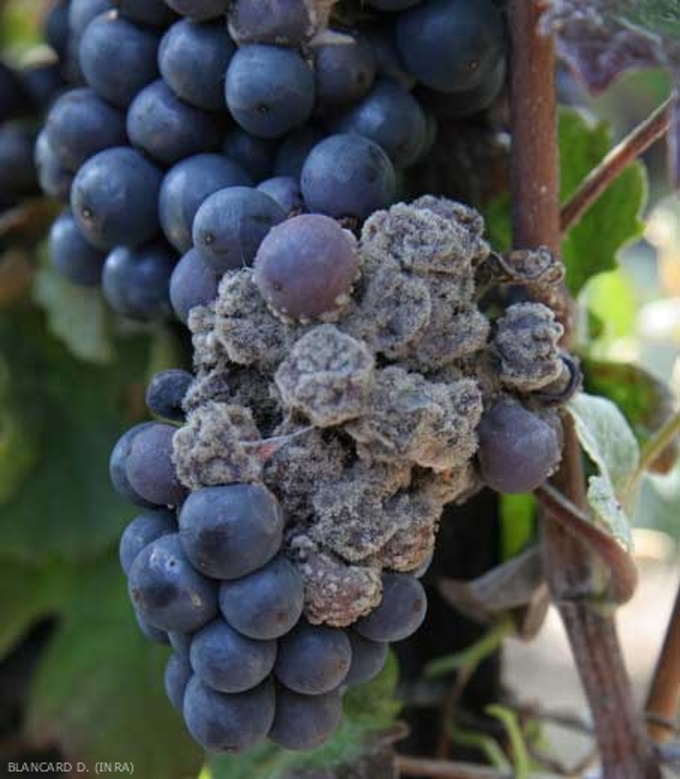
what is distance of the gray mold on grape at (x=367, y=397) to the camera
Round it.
22 cm
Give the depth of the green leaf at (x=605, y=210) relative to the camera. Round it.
30 cm
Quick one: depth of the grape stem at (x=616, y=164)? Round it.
26 cm
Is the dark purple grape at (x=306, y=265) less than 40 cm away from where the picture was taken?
Yes
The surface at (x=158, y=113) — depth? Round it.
25 cm
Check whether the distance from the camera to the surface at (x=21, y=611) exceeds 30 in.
No
